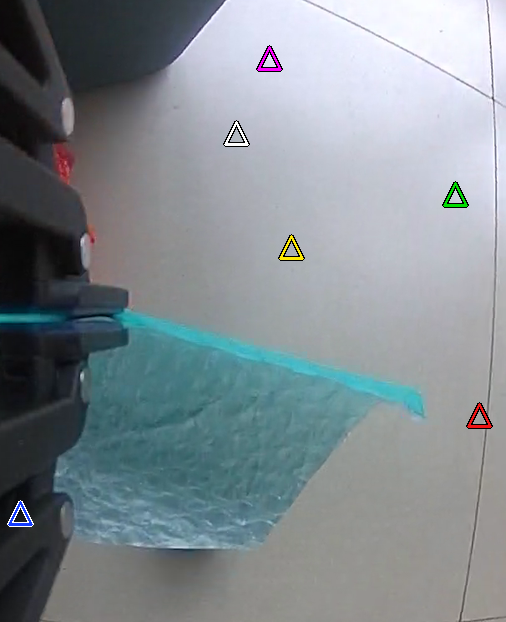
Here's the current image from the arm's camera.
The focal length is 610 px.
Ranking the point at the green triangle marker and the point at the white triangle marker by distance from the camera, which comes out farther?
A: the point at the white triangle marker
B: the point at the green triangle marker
B
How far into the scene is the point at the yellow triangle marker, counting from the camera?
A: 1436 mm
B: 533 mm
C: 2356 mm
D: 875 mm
B
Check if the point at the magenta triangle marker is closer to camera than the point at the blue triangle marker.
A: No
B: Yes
A
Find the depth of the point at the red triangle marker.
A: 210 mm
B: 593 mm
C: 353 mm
B
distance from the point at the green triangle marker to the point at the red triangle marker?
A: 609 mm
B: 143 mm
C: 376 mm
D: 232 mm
D
